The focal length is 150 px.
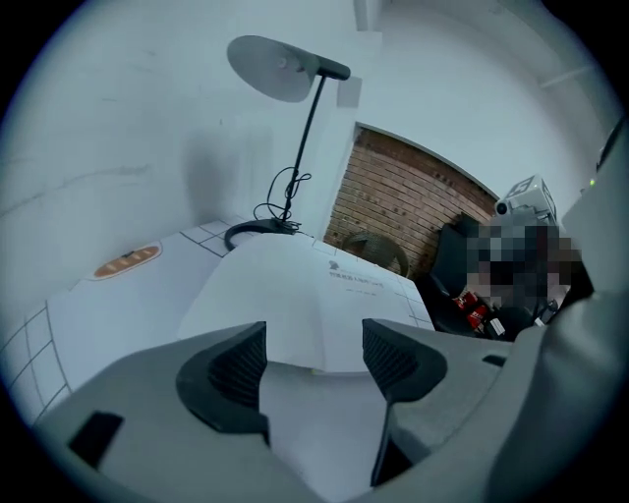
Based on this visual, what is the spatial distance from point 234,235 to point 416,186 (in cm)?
132.8

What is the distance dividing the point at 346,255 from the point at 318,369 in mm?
332

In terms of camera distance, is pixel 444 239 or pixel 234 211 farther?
pixel 444 239

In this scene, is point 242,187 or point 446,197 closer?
point 242,187

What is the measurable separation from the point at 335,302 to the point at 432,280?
100.2 cm

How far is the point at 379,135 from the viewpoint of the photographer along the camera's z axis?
958 millimetres

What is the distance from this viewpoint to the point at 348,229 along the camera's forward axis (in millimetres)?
1329

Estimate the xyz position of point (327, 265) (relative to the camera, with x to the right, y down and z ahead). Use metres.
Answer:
(0.027, 0.035, 0.324)

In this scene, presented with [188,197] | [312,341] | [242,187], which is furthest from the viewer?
[242,187]

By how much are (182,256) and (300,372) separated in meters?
0.268

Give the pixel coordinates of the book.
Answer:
(305,294)

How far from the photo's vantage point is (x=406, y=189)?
1.061m

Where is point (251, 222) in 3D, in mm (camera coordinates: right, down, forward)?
(-174, -74, 380)

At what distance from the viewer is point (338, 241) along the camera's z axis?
139.9 centimetres

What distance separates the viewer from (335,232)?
1.374 metres

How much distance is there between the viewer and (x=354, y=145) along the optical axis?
41.32 inches

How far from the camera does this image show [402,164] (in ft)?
3.278

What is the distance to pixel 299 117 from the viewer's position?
1.722ft
